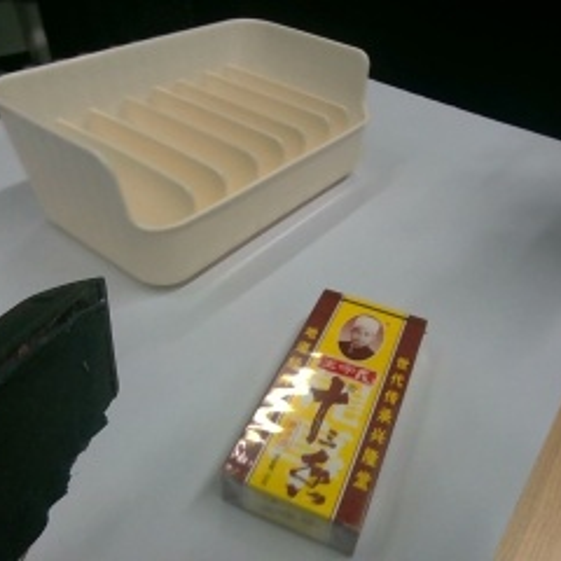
For a two-finger grasp, how wide is the box at <302, 461> (centimetres)? Just the number.
5.6
